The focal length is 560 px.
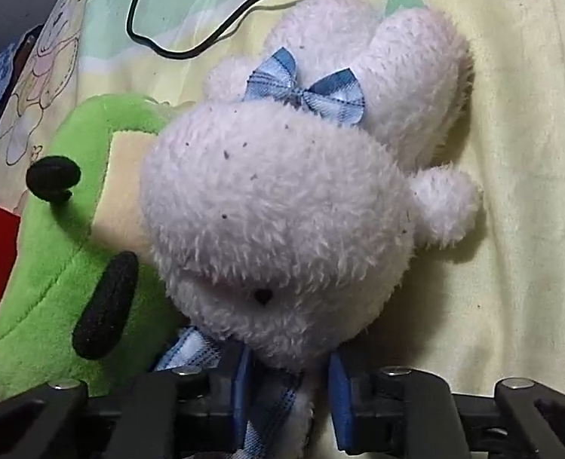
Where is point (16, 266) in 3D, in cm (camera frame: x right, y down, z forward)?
(-8.9, 1.3, 17.5)

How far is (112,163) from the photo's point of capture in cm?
17.8

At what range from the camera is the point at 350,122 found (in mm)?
155

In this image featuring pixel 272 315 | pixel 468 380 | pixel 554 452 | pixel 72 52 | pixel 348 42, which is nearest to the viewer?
pixel 554 452

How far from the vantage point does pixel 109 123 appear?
0.19 metres

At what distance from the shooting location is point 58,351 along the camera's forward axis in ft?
0.51

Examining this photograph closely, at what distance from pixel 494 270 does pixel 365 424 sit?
0.08 metres

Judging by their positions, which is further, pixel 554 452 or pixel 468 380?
pixel 468 380

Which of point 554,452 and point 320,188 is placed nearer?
point 554,452

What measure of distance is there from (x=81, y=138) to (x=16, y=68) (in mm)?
578

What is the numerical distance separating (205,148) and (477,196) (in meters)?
0.08

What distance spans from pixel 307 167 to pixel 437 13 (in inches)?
3.56

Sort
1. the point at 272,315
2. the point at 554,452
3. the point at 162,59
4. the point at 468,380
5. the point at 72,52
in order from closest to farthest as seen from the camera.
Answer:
the point at 554,452 < the point at 272,315 < the point at 468,380 < the point at 162,59 < the point at 72,52

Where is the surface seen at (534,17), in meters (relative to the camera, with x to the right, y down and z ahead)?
(0.088, -0.074, 0.174)

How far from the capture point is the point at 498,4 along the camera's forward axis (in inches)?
7.22

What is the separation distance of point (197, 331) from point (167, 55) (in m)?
0.25

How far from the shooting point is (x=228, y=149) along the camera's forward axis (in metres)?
0.13

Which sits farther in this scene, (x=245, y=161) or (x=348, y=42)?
(x=348, y=42)

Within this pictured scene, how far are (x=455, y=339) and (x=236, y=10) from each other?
217 mm

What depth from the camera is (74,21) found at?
1.654 feet

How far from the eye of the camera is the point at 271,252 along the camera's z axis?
0.415ft

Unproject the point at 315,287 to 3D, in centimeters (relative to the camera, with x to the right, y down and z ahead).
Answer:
(0.8, 1.3, 12.8)

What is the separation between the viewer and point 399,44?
0.541 feet
